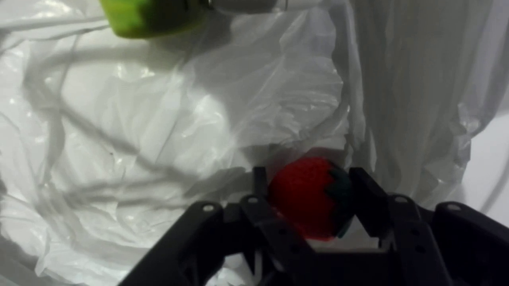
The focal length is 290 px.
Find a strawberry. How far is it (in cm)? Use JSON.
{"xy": [304, 198], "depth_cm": 14.3}
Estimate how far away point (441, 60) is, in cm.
14.0
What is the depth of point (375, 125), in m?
0.16
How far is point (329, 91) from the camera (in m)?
0.15
